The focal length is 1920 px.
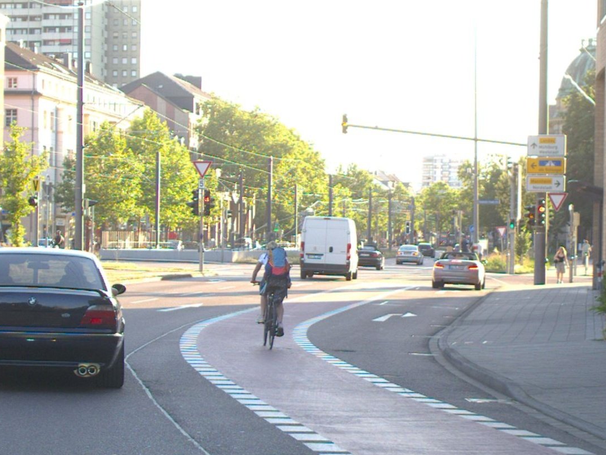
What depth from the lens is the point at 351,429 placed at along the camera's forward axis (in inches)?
595

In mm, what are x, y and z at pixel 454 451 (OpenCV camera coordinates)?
(1083, 1588, 13765)

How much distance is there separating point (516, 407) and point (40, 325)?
4586mm

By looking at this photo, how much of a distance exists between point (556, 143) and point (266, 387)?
5924 cm

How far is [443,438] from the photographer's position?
14.7 m

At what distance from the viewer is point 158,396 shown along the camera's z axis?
18070 millimetres

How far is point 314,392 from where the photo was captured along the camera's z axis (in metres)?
19.4

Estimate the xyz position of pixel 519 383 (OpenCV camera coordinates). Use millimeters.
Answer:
(2341, 1671, 20805)

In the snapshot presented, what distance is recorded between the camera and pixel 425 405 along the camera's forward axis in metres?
18.1

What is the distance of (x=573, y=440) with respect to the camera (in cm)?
1510

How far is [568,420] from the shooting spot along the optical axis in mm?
17091

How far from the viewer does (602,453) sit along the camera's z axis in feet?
46.6

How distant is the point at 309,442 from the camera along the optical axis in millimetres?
14080

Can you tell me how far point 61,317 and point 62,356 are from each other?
37 cm

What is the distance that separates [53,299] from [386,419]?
3.63m

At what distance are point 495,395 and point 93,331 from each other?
451cm

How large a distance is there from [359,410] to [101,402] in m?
2.31

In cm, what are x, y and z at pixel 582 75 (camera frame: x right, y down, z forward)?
(1114, -600, 7714)
